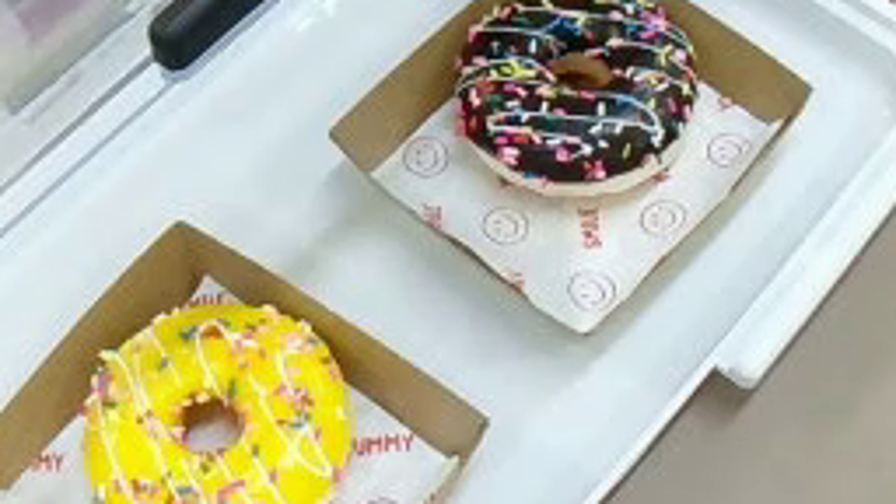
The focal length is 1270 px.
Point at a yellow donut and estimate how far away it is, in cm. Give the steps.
Location: (246, 372)
Endpoints: (85, 434), (351, 434)
Apparent size = 351 - 85 = 266 px
Real size ≈ 9.2 cm
Distance from the camera = focal length · real size / apparent size = 1270 · 9.2 / 266 = 43.9 cm
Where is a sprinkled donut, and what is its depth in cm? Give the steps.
Location: (579, 78)
Endpoints: (456, 85), (694, 85)
Apparent size = 694 - 456 = 238 px
Real size ≈ 9.1 cm
Distance from the camera = focal length · real size / apparent size = 1270 · 9.1 / 238 = 48.6 cm
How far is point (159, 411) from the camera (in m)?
0.425
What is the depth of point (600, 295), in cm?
46.2
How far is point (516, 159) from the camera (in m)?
0.470
